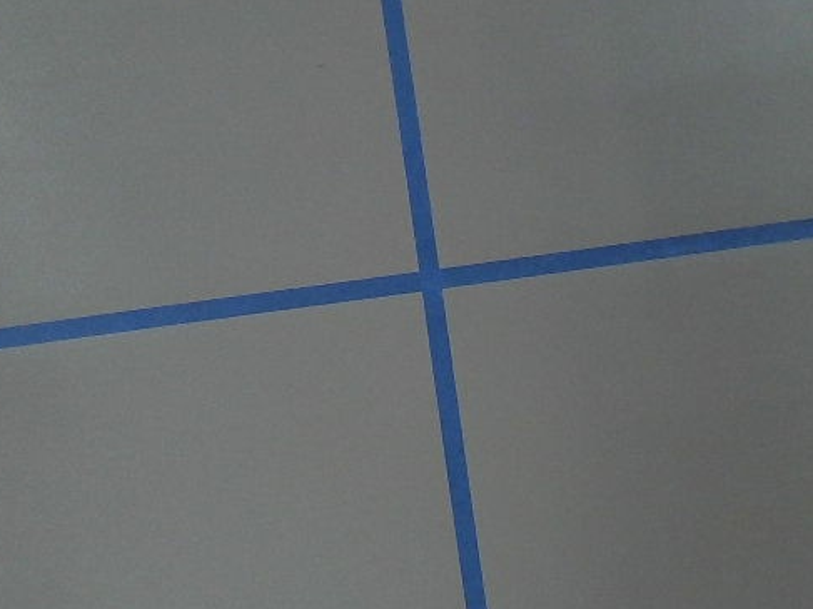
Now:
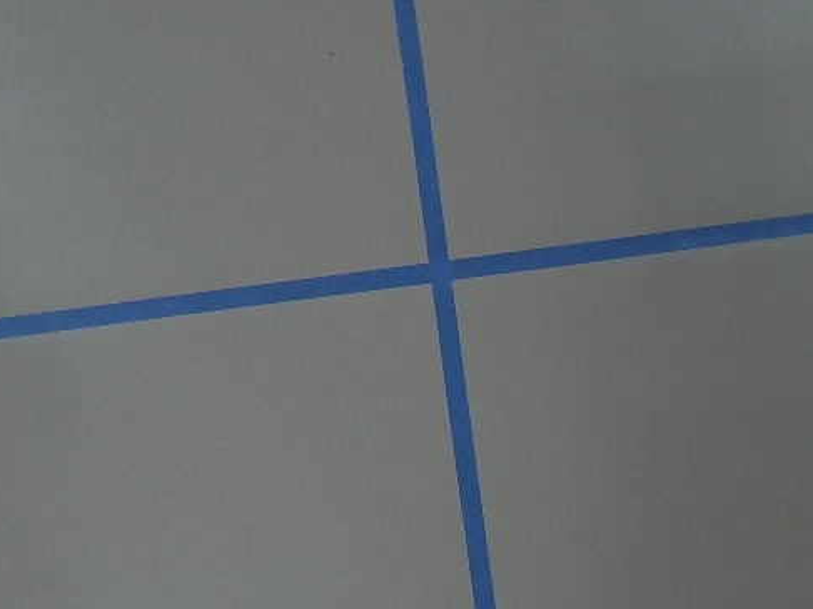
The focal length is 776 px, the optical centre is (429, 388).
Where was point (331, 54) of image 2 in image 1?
[321, 66]
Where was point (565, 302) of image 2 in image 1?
[554, 310]
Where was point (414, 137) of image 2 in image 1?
[404, 148]
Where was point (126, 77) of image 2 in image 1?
[118, 90]
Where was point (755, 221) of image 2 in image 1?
[741, 228]
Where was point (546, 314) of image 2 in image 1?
[535, 322]
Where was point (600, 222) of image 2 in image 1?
[588, 230]
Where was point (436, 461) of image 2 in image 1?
[427, 468]
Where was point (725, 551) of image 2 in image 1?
[714, 555]
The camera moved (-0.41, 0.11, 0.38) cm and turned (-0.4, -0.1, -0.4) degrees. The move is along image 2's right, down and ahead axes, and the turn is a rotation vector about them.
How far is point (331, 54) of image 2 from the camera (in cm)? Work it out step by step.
Match in image 1: (321, 66)
Lens distortion: small
Corrected for the turn = (321, 66) rotated by (0.4, 0.1, 0.4) degrees = (324, 59)
Shift in x = 324 - 331 = -7 px, too small to triangulate
Depth ≈ 38.3 cm
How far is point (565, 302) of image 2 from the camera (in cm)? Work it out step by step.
Match in image 1: (554, 310)
Lens distortion: small
Corrected for the turn = (554, 310) rotated by (0.4, 0.1, 0.4) degrees = (556, 305)
Shift in x = 556 - 565 = -9 px, too small to triangulate
Depth ≈ 38.0 cm
